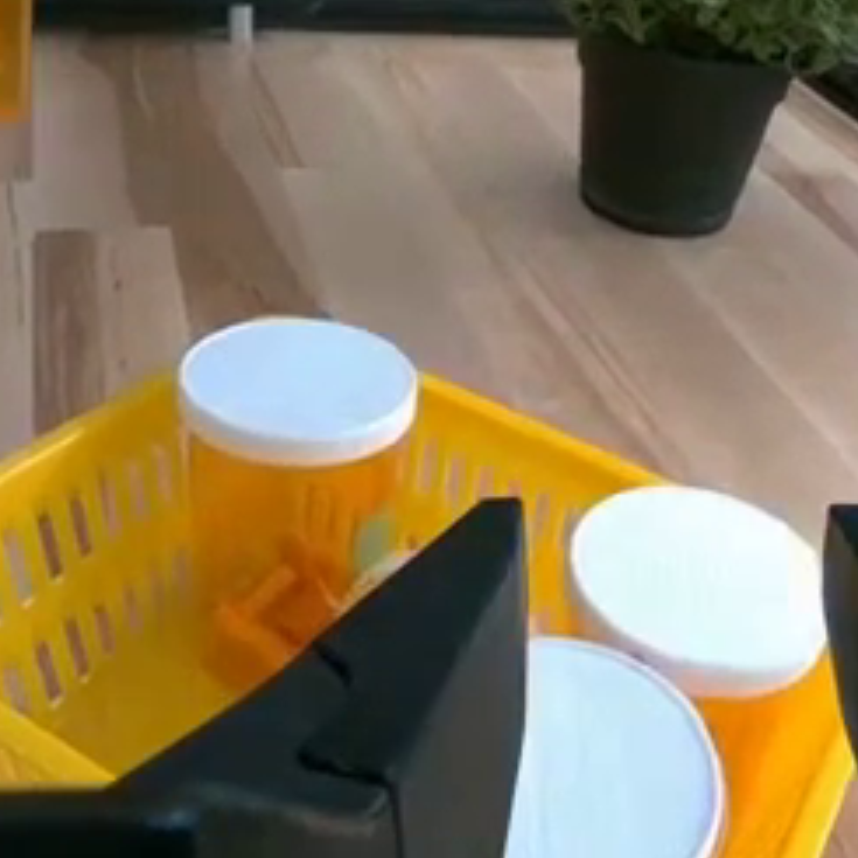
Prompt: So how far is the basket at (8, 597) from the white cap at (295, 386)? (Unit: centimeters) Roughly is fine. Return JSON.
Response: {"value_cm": 6}

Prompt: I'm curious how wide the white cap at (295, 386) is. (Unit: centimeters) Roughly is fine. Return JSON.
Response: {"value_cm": 4}

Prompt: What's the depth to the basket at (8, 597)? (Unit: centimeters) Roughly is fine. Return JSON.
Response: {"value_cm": 21}

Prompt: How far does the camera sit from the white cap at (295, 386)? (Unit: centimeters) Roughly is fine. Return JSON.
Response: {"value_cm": 21}

